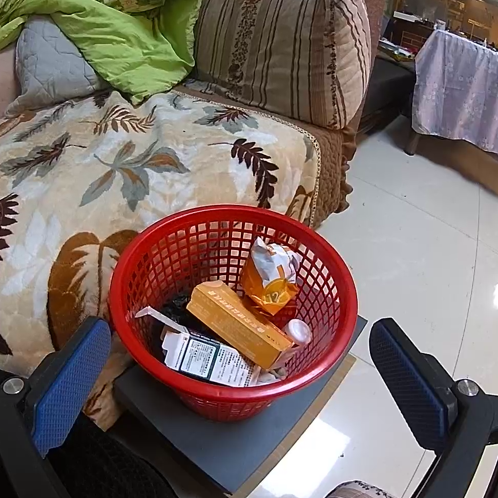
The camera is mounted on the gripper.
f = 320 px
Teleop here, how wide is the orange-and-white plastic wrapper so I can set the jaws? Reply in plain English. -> Close to 0.060 metres.
